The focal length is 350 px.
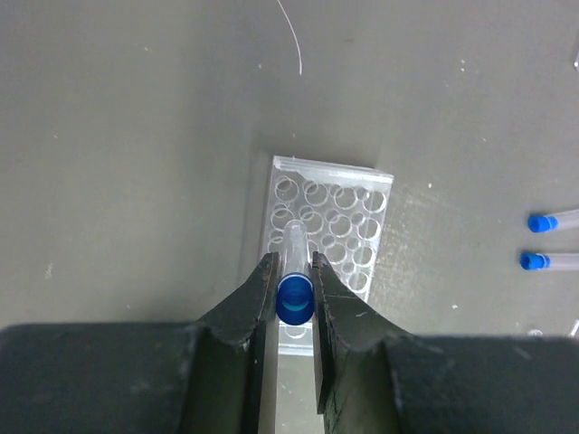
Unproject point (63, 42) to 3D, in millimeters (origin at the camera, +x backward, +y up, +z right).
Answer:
(-217, 109, -143)

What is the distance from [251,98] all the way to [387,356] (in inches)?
8.94

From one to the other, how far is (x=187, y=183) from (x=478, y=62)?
0.221 metres

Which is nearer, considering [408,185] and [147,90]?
[147,90]

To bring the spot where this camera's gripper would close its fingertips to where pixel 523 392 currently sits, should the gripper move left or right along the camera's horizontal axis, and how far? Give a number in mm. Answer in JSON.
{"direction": "right", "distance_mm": 19}

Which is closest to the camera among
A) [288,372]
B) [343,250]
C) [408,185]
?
[343,250]

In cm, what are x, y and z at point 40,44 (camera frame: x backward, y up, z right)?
(-21.6, 10.7, -15.7)

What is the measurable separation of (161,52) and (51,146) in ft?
0.314

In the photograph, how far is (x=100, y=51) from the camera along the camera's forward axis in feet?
0.724

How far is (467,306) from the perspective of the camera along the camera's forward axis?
0.962ft

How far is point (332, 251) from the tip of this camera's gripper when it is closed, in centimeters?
9.4

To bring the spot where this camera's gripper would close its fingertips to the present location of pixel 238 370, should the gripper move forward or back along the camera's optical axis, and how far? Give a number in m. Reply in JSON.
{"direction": "back", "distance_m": 0.099}

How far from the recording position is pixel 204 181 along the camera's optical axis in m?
0.247

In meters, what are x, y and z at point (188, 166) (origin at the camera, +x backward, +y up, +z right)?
(-0.243, 0.035, -0.073)

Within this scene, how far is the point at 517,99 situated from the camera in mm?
256

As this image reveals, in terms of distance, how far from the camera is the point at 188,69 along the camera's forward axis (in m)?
0.229

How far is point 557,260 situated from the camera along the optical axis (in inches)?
11.50

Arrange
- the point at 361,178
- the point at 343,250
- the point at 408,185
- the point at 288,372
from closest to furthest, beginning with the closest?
the point at 361,178, the point at 343,250, the point at 408,185, the point at 288,372

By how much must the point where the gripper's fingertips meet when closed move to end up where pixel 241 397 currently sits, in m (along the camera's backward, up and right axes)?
(0.090, -0.011, -0.010)

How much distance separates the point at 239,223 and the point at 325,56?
12.9cm

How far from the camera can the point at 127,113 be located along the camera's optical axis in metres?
0.231

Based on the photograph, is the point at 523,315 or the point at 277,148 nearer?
the point at 277,148

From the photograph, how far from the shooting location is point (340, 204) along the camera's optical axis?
229 mm

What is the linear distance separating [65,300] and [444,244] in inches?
11.40

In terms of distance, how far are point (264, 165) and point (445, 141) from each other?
134 mm

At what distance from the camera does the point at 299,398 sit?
0.298m
